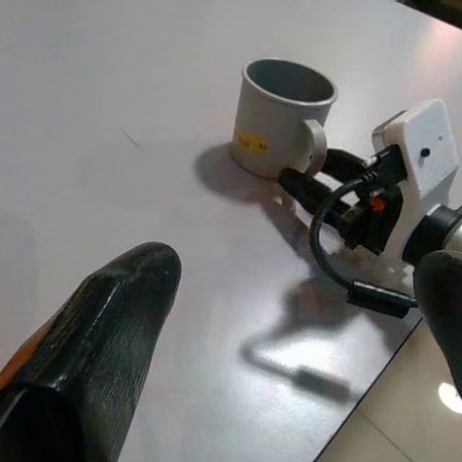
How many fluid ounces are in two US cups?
Two US cups hold 16 US fluid ounces.
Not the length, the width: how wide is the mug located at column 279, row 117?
7.5 cm
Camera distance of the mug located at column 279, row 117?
31.1 cm
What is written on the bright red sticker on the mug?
The sticker is yellow, not red.
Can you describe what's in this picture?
A robot gripper with a black cable is at the handle of a grey mug on a shiny grey table, with dark gripper fingers showing at the edges of the view.
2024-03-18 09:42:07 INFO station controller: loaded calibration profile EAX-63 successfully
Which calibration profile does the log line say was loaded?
The log line says calibration profile EAX-63 was loaded.
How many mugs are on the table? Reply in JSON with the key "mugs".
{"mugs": 1}
